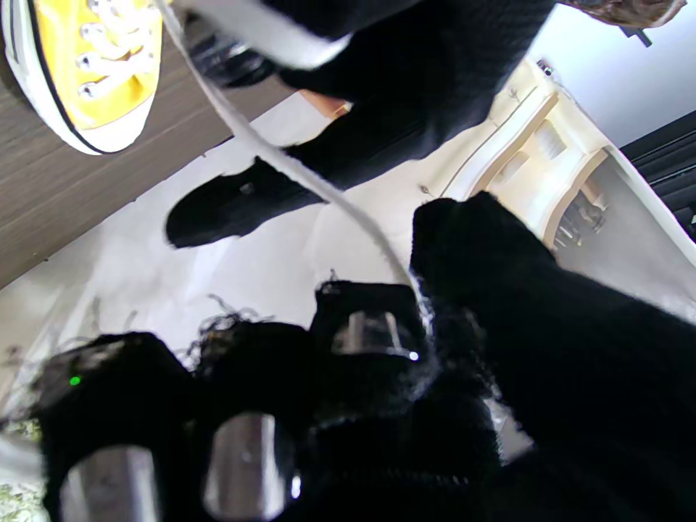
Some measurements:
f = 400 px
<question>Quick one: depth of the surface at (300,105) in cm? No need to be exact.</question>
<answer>The depth is 68 cm.</answer>
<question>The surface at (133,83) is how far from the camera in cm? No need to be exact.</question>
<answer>Around 22 cm.</answer>
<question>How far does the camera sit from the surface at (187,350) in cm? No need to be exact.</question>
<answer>Maybe 46 cm.</answer>
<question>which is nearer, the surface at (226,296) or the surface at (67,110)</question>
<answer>The surface at (67,110) is closer to the camera.</answer>
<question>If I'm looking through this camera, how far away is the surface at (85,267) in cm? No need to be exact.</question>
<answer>That's 42 cm.</answer>
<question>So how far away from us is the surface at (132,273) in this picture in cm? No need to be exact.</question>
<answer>45 cm from the camera.</answer>
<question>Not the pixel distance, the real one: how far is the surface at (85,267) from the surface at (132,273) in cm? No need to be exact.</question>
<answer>That's roughly 5 cm.</answer>
